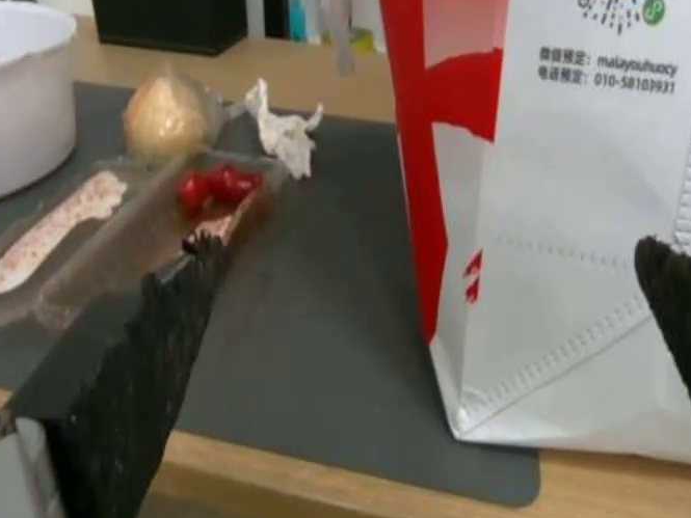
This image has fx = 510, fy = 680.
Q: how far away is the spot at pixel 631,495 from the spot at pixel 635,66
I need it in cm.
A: The distance from the spot at pixel 635,66 to the spot at pixel 631,495 is 16.9 centimetres.
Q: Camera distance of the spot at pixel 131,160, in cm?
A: The distance from the camera to the spot at pixel 131,160 is 50.1 centimetres.
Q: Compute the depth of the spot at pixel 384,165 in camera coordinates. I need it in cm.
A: The distance between the lens and the spot at pixel 384,165 is 52.1 centimetres.
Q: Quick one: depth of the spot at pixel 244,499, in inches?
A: The spot at pixel 244,499 appears at a camera distance of 11.0 inches.
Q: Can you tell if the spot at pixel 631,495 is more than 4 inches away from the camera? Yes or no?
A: yes
